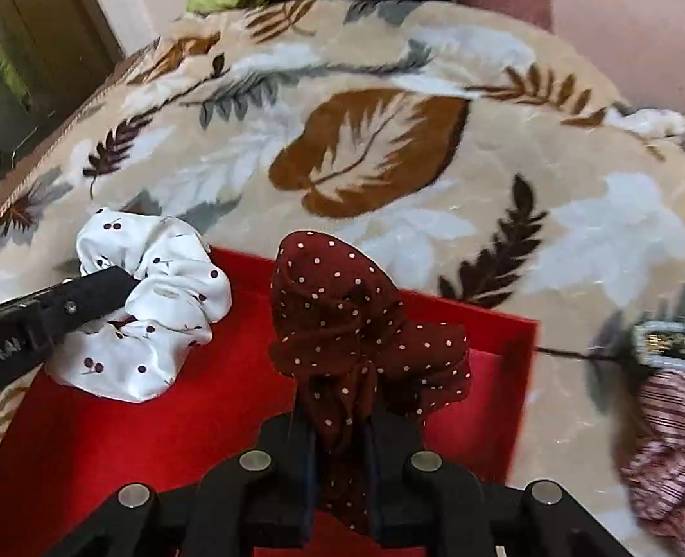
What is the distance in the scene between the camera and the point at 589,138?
0.683 ft

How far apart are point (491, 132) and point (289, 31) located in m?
0.296

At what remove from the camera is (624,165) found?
0.206 m

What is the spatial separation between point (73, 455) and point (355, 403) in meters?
0.195

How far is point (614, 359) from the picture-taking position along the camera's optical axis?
0.163 metres

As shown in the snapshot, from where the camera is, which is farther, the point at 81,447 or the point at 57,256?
the point at 57,256

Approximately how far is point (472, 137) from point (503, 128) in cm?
2.2

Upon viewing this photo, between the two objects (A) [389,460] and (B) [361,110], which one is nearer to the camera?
(A) [389,460]

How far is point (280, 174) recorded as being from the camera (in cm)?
28.5

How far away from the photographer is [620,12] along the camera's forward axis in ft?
0.747

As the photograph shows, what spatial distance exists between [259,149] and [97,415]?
23.0 centimetres

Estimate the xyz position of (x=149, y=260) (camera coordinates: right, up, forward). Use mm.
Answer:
(-86, 8, 161)

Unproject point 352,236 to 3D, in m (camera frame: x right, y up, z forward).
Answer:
(0.006, 0.026, 0.240)

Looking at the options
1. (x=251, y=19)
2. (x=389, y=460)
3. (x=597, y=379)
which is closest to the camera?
(x=389, y=460)

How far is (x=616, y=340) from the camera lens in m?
0.168

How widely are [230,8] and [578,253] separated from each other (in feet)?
1.653

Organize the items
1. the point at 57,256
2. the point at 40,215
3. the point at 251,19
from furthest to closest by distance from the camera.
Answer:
the point at 251,19 → the point at 40,215 → the point at 57,256

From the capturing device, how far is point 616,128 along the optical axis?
207mm

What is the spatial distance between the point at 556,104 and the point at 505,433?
0.832 ft

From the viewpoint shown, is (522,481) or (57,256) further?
(57,256)

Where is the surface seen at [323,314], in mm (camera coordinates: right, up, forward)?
(-5, -10, 108)

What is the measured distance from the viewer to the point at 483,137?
23.2cm

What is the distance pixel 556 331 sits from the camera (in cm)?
18.0
